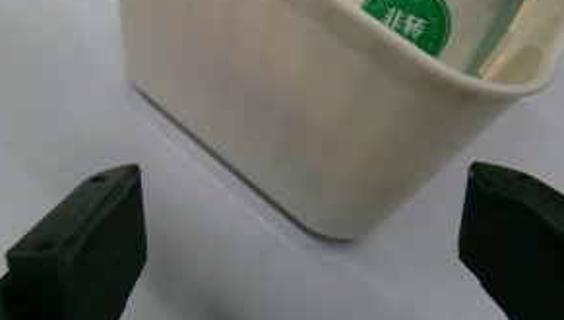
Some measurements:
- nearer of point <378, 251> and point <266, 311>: point <266, 311>
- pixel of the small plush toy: not in frame
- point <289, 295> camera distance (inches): 5.9
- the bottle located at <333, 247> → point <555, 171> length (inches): not visible
